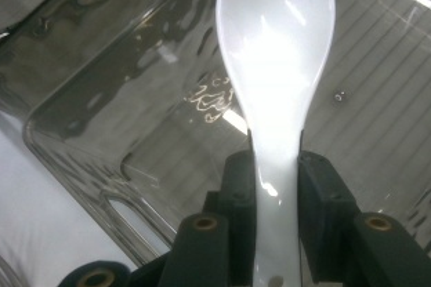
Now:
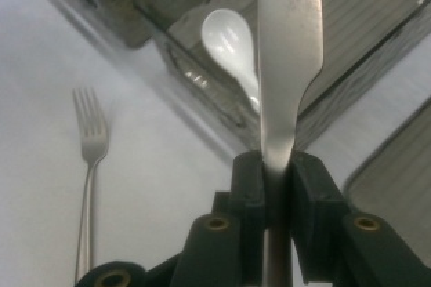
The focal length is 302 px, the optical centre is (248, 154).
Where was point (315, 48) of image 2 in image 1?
moved
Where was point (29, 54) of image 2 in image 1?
out of view
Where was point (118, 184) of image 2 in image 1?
out of view
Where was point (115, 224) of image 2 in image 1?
out of view
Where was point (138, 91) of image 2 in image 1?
[79, 212]
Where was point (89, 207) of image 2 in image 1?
out of view
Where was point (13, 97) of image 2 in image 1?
out of view
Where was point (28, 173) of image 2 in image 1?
out of view
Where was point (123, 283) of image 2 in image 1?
on the gripper
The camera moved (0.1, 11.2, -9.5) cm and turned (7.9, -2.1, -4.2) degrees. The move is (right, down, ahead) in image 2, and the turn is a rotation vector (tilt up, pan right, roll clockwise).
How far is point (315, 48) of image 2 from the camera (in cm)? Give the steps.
Match in image 1: it moved, so can't triangulate
Depth ≈ 9.3 cm
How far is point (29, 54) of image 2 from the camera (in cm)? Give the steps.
Match in image 1: out of view, so can't triangulate
Depth ≈ 30.2 cm
